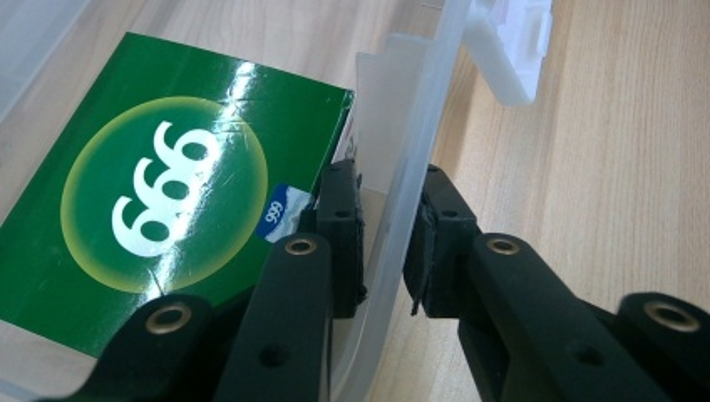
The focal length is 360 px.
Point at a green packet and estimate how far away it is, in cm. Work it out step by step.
Position in the image: (173, 181)
Edge pixels: (70, 346), (251, 63)
Apparent size = √((251 - 70)² + (346 - 63)²) = 336 px
True size ≈ 8.6 cm
Depth = focal length · true size / apparent size = 360 · 8.6 / 336 = 9.2 cm
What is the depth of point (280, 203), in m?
0.094
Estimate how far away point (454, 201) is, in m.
0.085
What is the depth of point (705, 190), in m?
0.174
